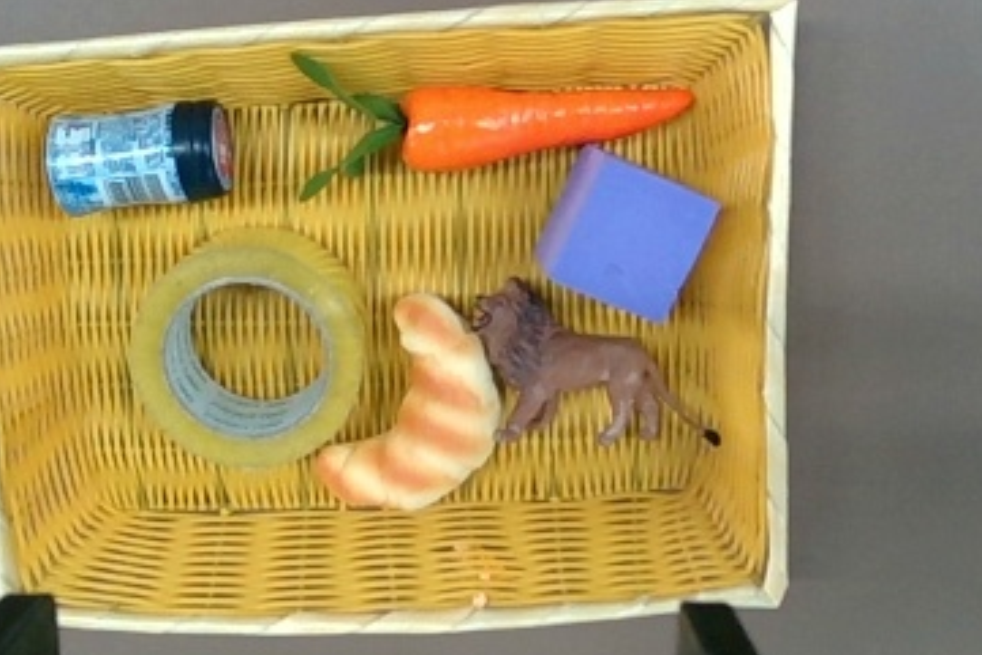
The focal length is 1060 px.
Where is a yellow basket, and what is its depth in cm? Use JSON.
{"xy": [148, 536], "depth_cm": 55.3}
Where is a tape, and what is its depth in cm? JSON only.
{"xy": [227, 428], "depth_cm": 51.7}
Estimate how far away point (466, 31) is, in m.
0.464
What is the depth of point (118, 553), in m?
0.543
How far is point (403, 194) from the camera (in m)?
0.536
